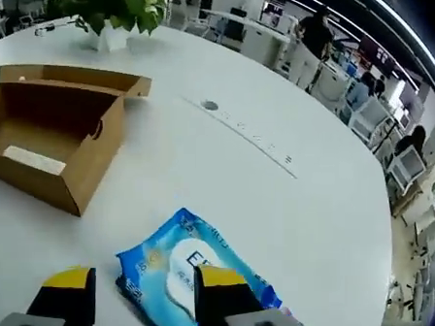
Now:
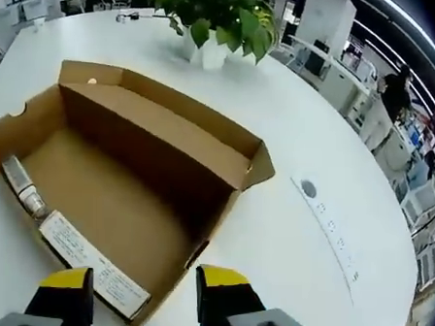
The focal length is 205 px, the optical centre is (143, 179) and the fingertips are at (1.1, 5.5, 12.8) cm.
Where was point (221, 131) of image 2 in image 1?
[118, 82]
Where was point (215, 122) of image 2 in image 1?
[115, 79]
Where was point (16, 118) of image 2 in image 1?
out of view
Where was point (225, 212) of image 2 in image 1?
[116, 109]
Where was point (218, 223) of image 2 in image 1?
[110, 110]
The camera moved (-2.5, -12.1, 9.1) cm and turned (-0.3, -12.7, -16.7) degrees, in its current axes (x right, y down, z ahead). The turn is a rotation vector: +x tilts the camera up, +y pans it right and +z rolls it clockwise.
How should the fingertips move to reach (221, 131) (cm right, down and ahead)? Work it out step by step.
Match in image 1: (118, 82)
Lens distortion: too large to triangulate
Estimated depth ≈ 30.5 cm
Right of the camera ≈ 12.5 cm
Down from the camera ≈ -7.6 cm
From the fingertips = (right, down, depth) - fingertips = (12.5, -7.6, 30.5) - (1.1, 5.5, 12.8) = (11.4, -13.1, 17.7) cm
Between the fingers? no
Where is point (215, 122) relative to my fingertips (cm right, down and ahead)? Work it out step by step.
Match in image 1: (115, 79)
Lens distortion: too large to triangulate
Estimated depth ≈ 30.7 cm
Right of the camera ≈ 11.5 cm
Down from the camera ≈ -9.1 cm
From the fingertips = (right, down, depth) - fingertips = (11.5, -9.1, 30.7) - (1.1, 5.5, 12.8) = (10.4, -14.6, 17.9) cm
Between the fingers? no
